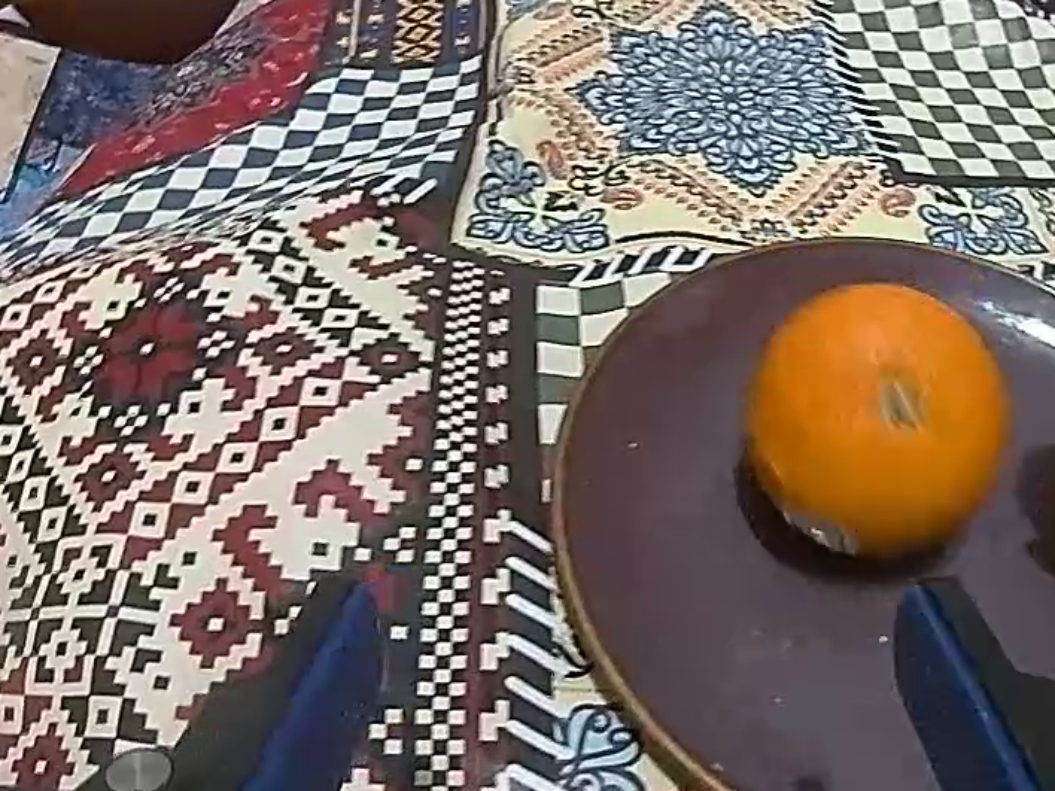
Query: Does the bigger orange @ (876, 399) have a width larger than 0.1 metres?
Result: No
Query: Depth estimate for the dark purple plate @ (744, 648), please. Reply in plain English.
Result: The camera is 0.193 metres from the dark purple plate @ (744, 648).
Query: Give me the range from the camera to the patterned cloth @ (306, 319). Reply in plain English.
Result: I'd estimate 0.247 metres.
